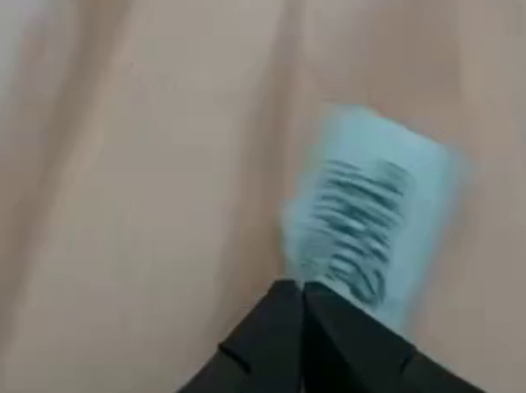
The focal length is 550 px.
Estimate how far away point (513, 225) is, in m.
0.130
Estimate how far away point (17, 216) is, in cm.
11.3
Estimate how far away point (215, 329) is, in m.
0.107
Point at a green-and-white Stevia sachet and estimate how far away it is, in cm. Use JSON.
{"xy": [366, 213], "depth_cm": 12.0}
